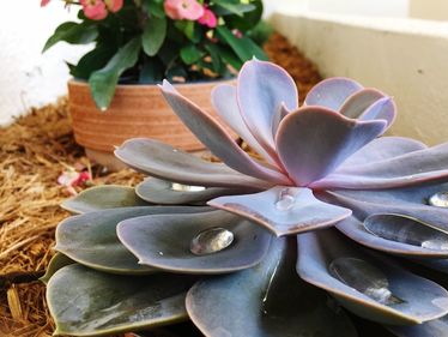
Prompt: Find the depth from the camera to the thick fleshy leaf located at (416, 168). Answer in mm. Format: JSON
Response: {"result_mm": 312}

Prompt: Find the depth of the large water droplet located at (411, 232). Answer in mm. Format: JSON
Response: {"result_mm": 271}

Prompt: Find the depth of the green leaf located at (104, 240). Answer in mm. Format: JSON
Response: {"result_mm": 286}

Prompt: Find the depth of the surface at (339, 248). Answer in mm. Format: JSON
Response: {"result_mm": 283}

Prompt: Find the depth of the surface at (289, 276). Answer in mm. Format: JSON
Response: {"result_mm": 271}

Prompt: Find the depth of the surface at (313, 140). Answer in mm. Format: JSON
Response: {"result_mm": 272}

